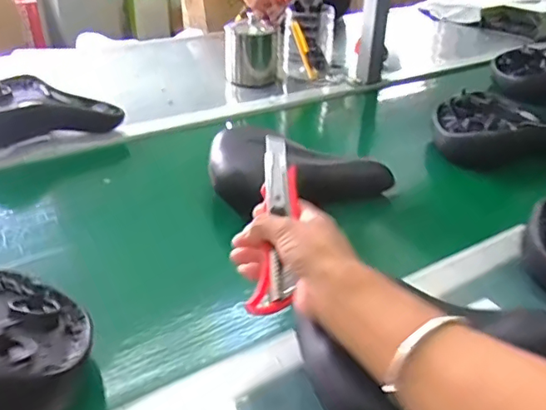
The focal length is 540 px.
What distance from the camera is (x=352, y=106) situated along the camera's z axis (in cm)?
120.7

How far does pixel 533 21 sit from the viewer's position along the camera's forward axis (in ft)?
4.999

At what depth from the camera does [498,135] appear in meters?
0.863

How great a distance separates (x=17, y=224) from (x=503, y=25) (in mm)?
1489

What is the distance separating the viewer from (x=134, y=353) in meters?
0.505

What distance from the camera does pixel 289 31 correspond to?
114.8 centimetres

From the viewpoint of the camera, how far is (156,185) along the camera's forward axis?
2.823ft

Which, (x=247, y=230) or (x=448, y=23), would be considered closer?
(x=247, y=230)

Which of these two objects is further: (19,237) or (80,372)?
(19,237)

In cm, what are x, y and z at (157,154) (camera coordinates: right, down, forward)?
(-19.5, -8.6, 91.4)

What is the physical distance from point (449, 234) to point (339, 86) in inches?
15.63

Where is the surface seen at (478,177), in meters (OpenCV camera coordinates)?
(0.349, -0.047, 0.914)

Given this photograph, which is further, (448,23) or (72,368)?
(448,23)

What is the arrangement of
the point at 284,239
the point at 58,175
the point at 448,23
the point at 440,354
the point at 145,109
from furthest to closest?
the point at 448,23 > the point at 145,109 > the point at 58,175 > the point at 284,239 > the point at 440,354

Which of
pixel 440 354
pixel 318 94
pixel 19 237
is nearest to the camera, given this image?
pixel 440 354

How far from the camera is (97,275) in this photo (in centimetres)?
67.3

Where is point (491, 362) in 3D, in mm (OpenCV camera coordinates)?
(117, 84, 288)

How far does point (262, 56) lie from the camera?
114.0cm

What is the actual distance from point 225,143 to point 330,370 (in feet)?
1.329

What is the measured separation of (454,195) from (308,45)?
1.476 ft

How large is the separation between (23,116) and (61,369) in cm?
56.0

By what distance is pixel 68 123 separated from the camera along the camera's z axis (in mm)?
871

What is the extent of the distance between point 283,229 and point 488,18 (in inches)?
60.98
